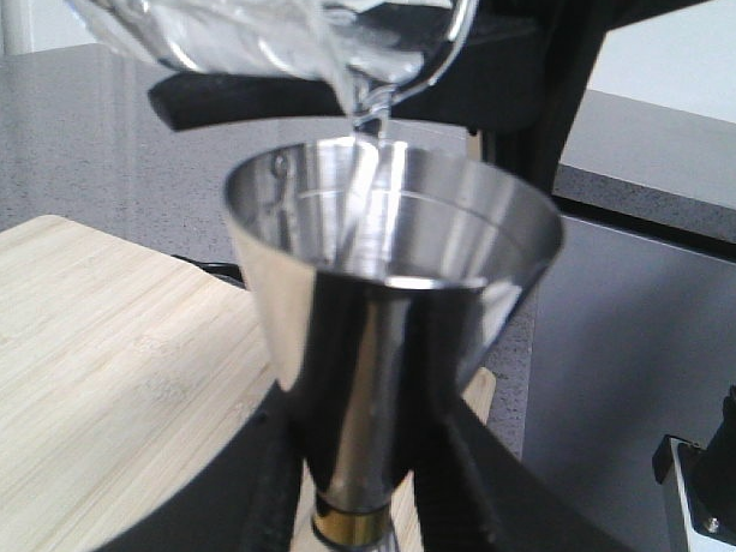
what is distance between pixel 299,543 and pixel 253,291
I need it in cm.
around 6.2 cm

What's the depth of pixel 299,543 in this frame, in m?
around 0.114 m

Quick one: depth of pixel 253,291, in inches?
around 3.0 in

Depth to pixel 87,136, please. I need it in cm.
around 51.9 cm

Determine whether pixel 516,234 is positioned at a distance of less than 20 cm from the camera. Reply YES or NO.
YES

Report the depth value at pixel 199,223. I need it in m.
around 0.420 m

